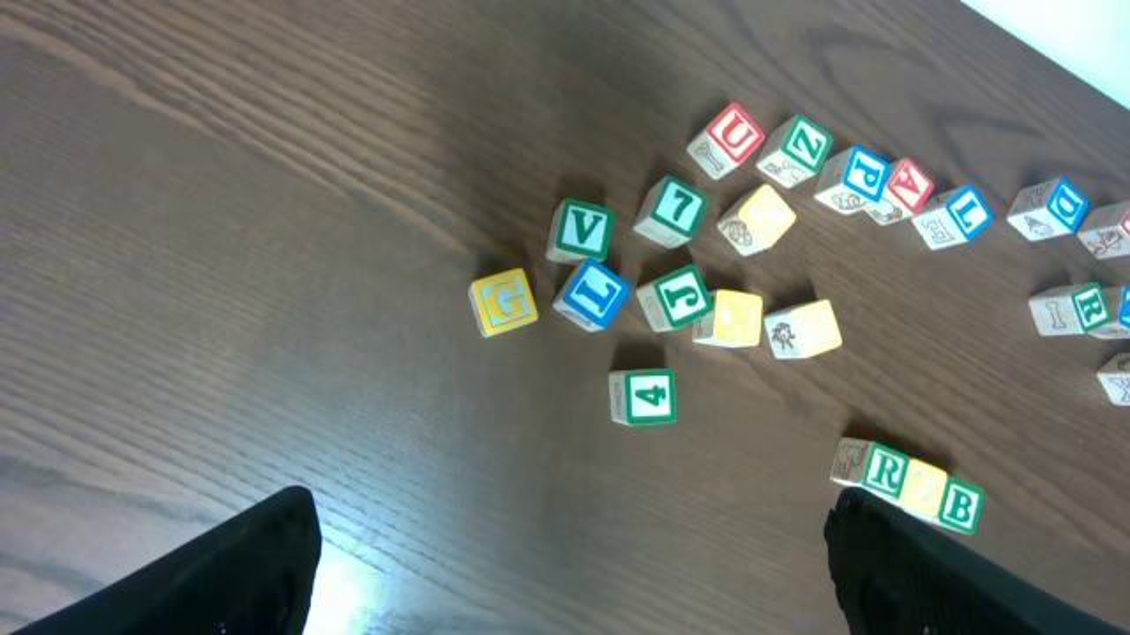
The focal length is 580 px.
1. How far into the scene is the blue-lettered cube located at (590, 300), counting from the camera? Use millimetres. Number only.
322
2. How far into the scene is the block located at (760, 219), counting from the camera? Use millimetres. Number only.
350
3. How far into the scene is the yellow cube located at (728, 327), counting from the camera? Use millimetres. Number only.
340
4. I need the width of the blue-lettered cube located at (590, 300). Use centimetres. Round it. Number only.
3
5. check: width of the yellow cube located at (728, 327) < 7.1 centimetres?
Yes
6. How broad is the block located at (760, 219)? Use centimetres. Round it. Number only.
4
